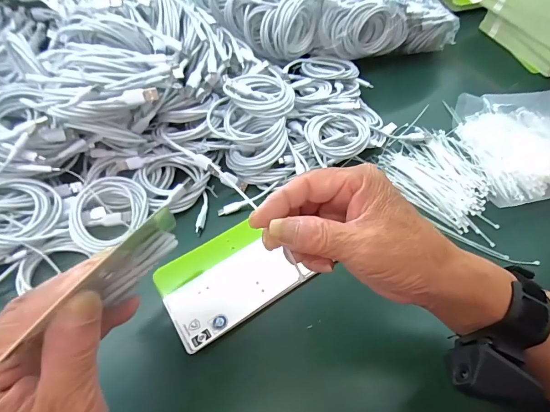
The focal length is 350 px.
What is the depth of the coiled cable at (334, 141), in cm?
45.1
